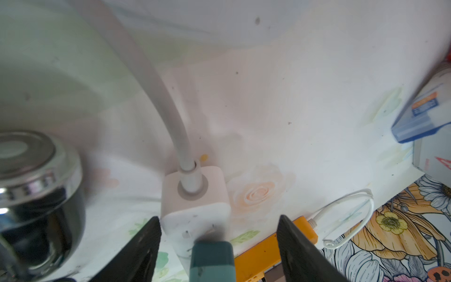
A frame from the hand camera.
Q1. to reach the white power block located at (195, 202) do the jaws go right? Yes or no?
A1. No.

